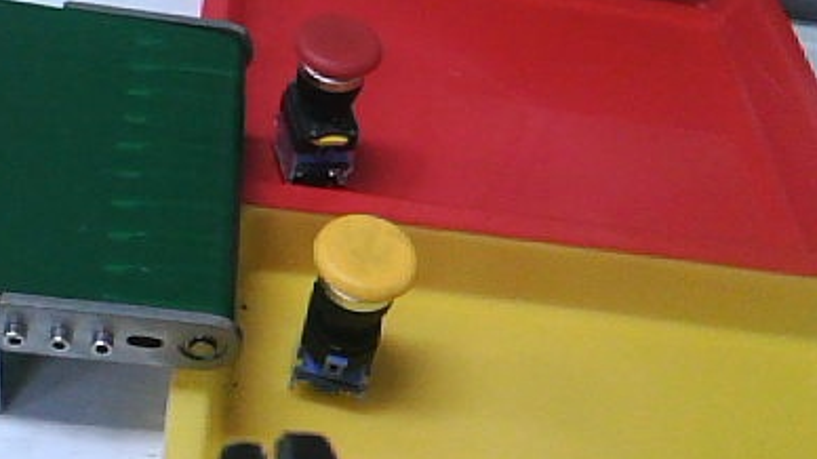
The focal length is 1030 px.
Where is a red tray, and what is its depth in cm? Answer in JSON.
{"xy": [586, 85], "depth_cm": 56.6}
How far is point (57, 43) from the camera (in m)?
0.415
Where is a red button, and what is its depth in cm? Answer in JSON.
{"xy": [337, 47], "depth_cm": 43.3}
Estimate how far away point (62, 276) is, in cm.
34.4
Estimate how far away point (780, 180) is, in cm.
53.4
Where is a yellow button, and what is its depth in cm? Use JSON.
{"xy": [361, 251], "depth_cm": 36.3}
